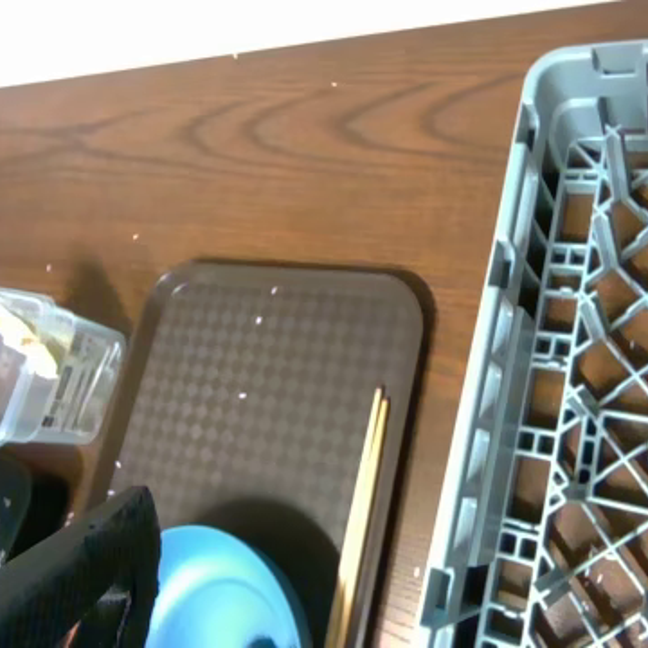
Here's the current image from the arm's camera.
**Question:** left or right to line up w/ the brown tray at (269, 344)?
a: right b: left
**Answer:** b

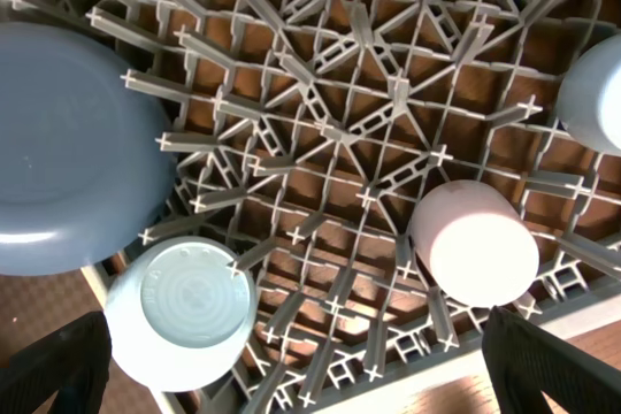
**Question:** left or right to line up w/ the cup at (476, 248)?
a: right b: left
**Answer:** a

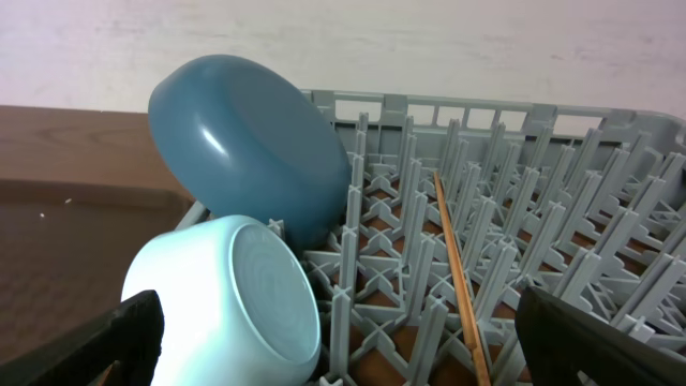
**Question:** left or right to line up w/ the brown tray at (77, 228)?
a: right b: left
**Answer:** b

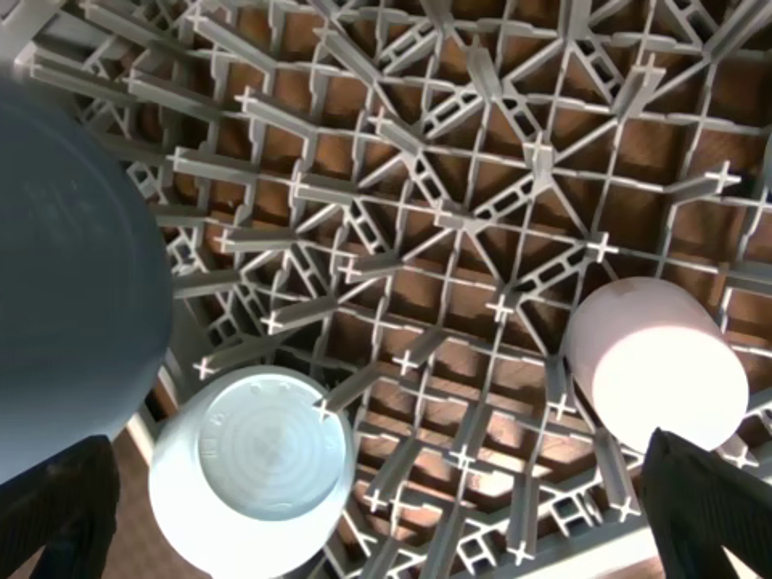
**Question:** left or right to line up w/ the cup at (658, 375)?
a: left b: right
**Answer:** b

